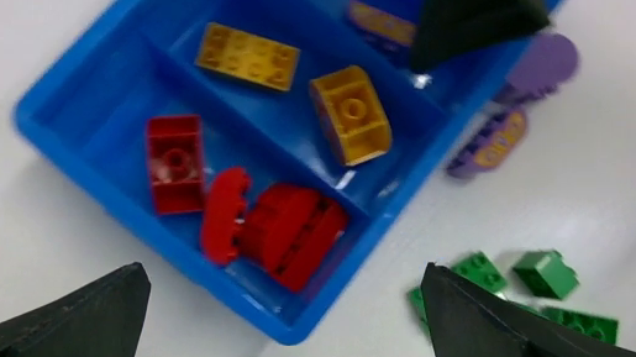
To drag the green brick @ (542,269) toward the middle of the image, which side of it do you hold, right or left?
left
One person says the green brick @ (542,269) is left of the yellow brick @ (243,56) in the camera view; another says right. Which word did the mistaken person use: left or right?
left
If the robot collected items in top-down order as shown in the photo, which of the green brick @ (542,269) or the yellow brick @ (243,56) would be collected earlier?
the yellow brick
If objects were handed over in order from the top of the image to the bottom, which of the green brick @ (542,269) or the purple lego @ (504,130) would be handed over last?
the green brick
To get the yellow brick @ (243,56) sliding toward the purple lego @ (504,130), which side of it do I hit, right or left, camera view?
left
